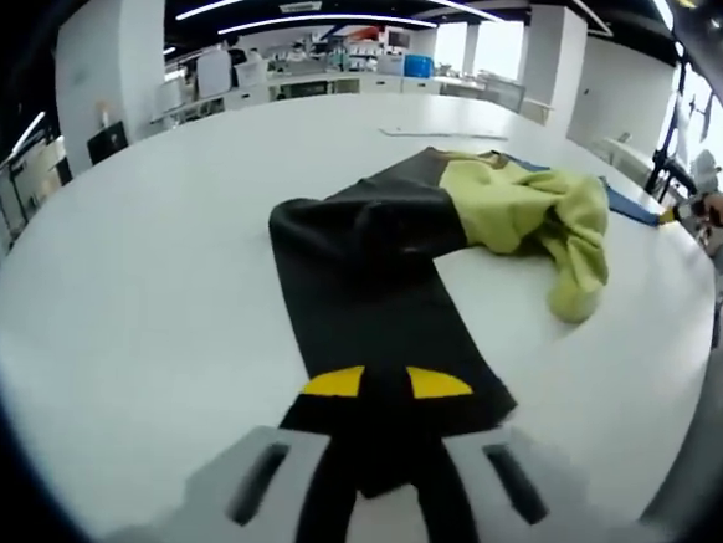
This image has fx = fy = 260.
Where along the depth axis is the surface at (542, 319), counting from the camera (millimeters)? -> Around 148 mm.
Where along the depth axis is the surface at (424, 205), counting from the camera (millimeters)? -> Around 201 mm.
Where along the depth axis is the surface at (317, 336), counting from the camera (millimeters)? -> Around 147 mm.
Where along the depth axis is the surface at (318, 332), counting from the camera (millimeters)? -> Around 149 mm.
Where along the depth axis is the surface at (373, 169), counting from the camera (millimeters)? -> Around 304 mm.
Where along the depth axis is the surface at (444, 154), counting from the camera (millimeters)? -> Around 328 mm.
